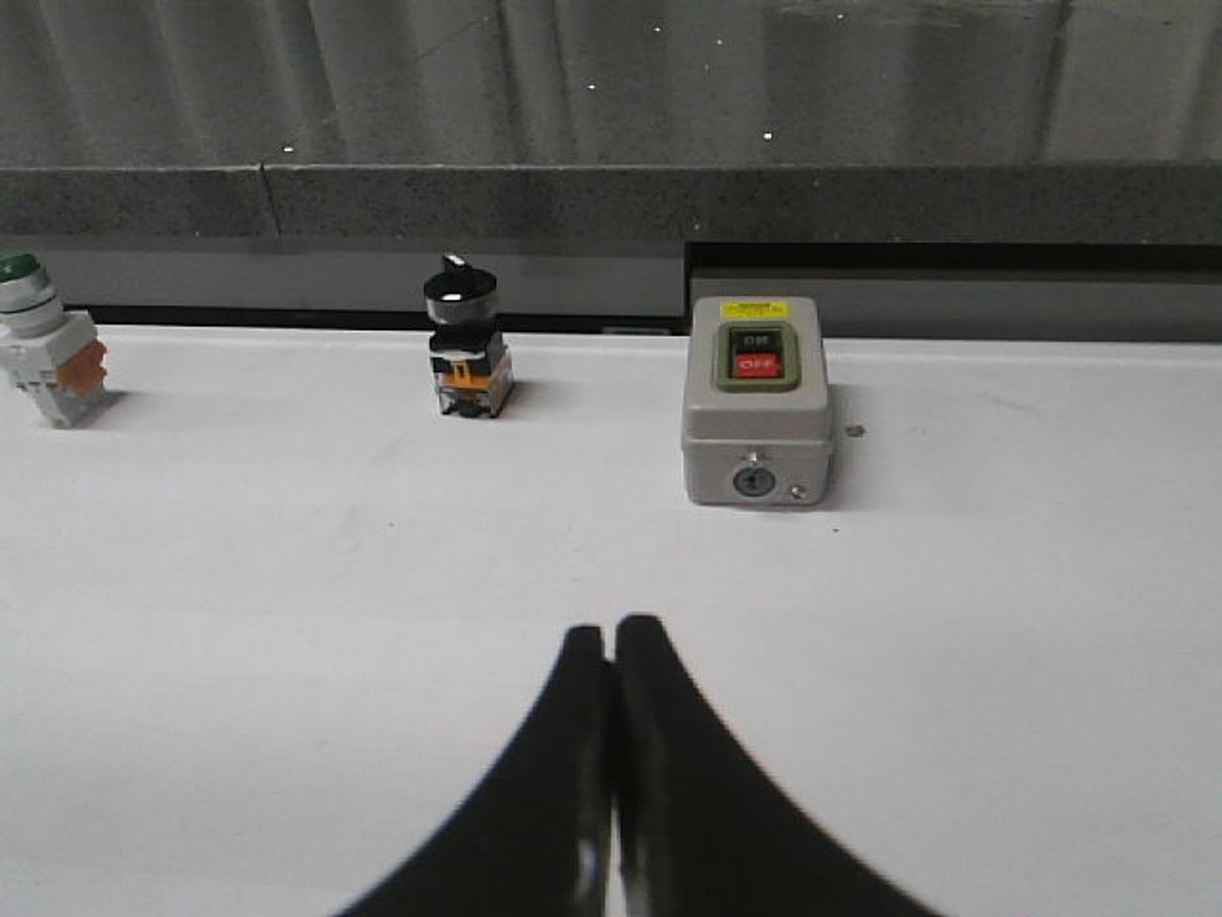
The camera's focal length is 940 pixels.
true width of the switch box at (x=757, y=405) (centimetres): 5.6
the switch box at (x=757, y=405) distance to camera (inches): 14.2
